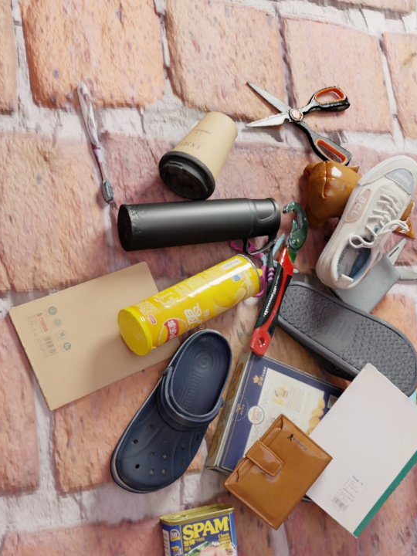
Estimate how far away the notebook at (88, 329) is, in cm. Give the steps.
Edges: (23, 348), (158, 291)
Physical span parallel to the image plane ≈ 20.5 cm
Span in pixels = √((158 - 23)² + (348 - 291)²) = 147 px
Focal length ≈ 710 px
Distance from the camera = focal length × physical span / span in pixels = 710 × 20.5 / 147 = 99.0 cm
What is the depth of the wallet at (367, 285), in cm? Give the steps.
Edges: (342, 301), (394, 266)
Physical span parallel to the image plane ≈ 10.7 cm
Span in pixels = √((394 - 342)² + (301 - 266)²) = 63 px
Distance from the camera = focal length × physical span / span in pixels = 710 × 10.7 / 63 = 120.6 cm
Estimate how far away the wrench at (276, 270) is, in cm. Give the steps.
Edges: (300, 205), (252, 352)
Physical span parallel to the image plane ≈ 24.3 cm
Span in pixels = √((300 - 252)² + (352 - 205)²) = 155 px
Distance from the camera = focal length × physical span / span in pixels = 710 × 24.3 / 155 = 111.3 cm
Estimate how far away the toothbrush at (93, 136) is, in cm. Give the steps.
Edges: (81, 82), (109, 204)
Physical span parallel to the image plane ≈ 18.4 cm
Span in pixels = √((109 - 81)² + (204 - 82)²) = 125 px
Distance from the camera = focal length × physical span / span in pixels = 710 × 18.4 / 125 = 104.5 cm
